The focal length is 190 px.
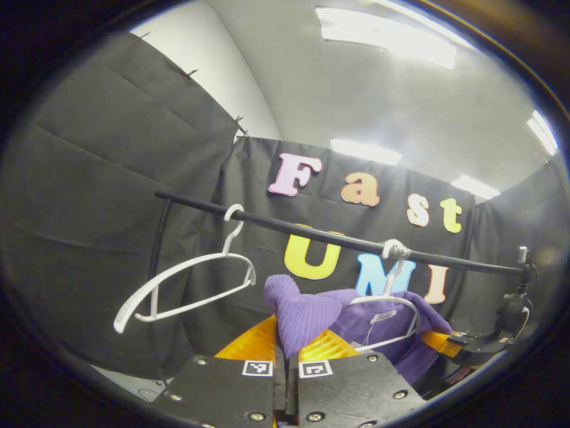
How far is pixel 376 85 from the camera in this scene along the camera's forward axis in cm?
168.8

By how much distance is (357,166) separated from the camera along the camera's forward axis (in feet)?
4.051

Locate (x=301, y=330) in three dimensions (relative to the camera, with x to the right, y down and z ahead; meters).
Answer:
(0.010, 0.078, 0.092)

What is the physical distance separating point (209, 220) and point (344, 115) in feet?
9.105

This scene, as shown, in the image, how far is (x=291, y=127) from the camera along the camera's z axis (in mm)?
3361

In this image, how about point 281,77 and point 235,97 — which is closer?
point 235,97

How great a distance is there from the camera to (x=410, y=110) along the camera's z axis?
6.112 ft

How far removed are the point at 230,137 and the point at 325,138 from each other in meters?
2.608

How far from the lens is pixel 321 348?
0.261 ft

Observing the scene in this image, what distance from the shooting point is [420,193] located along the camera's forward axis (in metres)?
1.093

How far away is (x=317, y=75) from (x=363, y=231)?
7.735 ft

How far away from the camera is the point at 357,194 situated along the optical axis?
3.769ft

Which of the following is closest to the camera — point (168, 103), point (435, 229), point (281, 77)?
point (168, 103)

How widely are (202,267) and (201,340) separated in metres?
0.513

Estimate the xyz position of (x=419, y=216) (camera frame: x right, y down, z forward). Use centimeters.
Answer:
(89.5, 1.2, 103.1)

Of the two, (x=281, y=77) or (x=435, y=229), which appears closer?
(x=435, y=229)

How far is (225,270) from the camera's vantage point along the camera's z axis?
960 mm
